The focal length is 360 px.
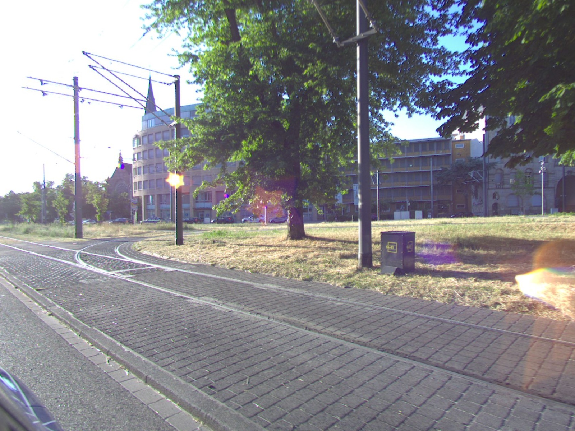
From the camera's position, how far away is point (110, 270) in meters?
10.1

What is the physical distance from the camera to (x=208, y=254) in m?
12.0

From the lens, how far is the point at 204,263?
10.7m

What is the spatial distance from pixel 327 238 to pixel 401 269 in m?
6.91

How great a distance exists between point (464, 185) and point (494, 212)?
751cm

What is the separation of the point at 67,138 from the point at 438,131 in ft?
83.7

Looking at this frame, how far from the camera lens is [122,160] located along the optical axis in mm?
26972

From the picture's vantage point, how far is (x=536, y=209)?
219 ft

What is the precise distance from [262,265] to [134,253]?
26.8 ft

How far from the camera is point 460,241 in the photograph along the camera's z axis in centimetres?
1050

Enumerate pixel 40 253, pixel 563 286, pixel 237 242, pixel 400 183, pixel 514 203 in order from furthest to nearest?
pixel 400 183 → pixel 514 203 → pixel 40 253 → pixel 237 242 → pixel 563 286

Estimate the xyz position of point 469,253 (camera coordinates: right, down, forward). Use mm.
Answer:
(4802, 975, 9207)

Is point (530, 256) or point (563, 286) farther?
point (530, 256)

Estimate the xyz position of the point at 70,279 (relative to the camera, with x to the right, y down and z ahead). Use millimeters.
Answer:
(-5229, 1492, 8914)

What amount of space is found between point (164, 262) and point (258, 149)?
518cm

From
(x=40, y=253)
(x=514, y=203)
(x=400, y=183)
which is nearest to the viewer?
(x=40, y=253)

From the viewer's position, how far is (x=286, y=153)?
1117cm

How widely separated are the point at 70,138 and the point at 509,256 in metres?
27.8

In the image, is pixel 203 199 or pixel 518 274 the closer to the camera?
pixel 518 274

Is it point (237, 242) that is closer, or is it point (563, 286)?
point (563, 286)

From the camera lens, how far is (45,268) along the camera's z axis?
1094cm

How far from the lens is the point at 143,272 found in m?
9.66

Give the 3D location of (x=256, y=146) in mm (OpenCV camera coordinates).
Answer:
(-1158, -2568, 13782)
